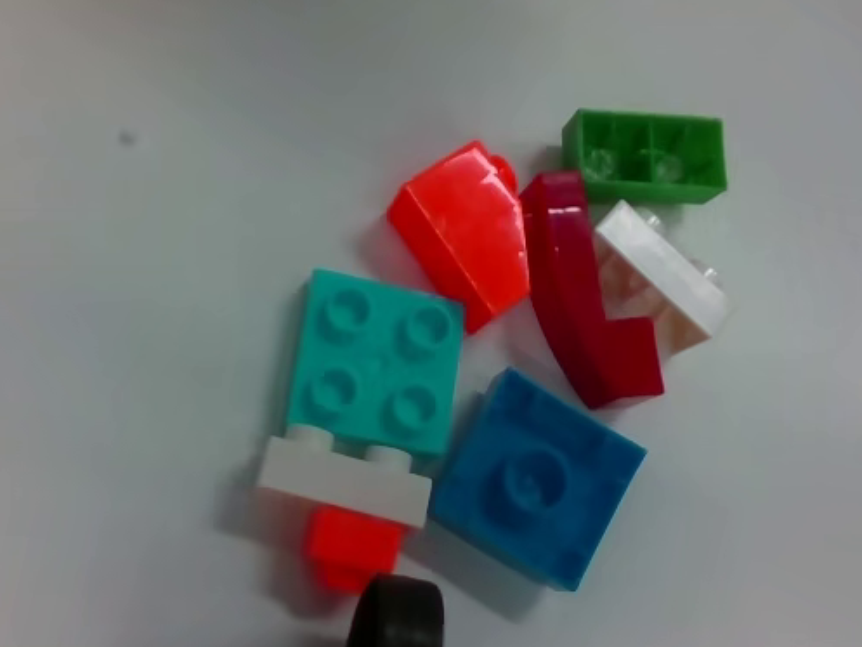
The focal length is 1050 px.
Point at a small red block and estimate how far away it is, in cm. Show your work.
Position in the image: (352, 547)
Edge pixels: (305, 540), (394, 565)
Apparent span = sqrt((394 - 305)**2 + (565 - 540)**2) = 92 px
Actual span ~ 1.7 cm
Depth = focal length * actual span / apparent span = 1050 * 1.7 / 92 = 19.4 cm
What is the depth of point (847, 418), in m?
0.224
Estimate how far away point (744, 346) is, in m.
0.224
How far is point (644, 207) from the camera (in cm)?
22.5
